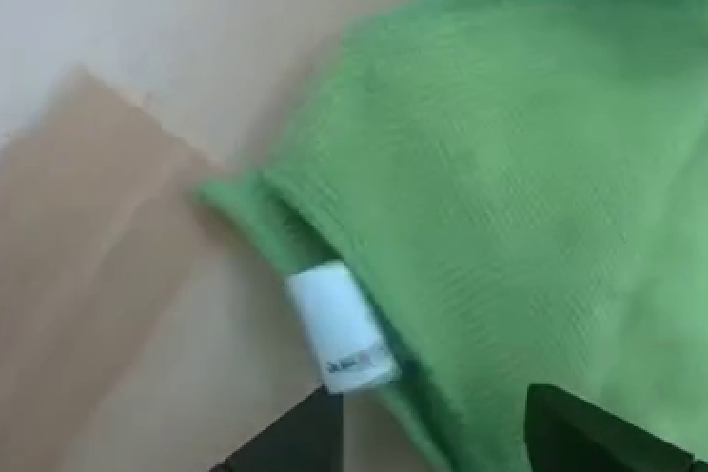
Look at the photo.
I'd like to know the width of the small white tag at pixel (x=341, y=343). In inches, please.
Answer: I'd say 0.5 in.
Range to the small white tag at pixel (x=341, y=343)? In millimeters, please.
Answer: It's roughly 112 mm from the lens.
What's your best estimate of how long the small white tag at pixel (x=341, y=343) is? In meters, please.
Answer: Maybe 0.023 m.
